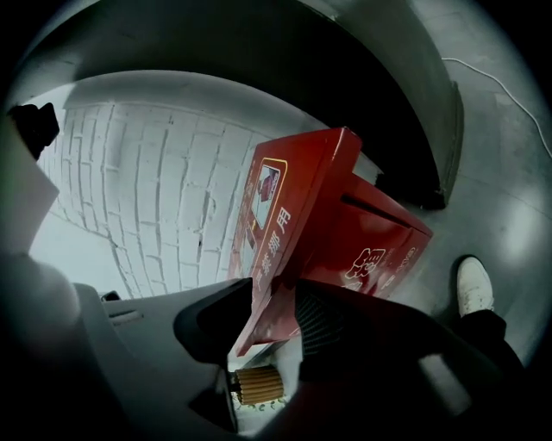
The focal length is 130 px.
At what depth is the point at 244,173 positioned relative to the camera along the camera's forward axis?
11.50 inches

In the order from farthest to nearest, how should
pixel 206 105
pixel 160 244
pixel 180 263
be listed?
pixel 180 263 > pixel 160 244 > pixel 206 105

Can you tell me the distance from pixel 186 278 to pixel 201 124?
1.505 ft

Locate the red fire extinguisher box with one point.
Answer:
(379, 245)

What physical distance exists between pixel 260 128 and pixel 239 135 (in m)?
0.05

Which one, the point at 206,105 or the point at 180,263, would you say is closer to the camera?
the point at 206,105

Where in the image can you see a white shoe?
(474, 287)

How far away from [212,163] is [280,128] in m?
0.17

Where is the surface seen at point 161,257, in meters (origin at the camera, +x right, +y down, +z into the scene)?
(-0.352, 0.119, 0.315)

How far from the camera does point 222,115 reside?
0.718 feet

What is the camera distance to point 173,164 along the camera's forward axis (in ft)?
0.77

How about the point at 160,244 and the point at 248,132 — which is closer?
the point at 248,132

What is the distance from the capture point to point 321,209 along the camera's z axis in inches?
3.11

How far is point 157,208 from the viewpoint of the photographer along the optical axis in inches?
10.27

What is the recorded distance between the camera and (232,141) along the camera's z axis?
0.25 meters

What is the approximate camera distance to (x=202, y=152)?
24.7 centimetres

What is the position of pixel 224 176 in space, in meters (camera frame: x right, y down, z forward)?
(-0.120, -0.098, 0.283)

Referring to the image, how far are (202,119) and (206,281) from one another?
47.5 centimetres

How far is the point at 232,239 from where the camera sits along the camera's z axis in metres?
0.36
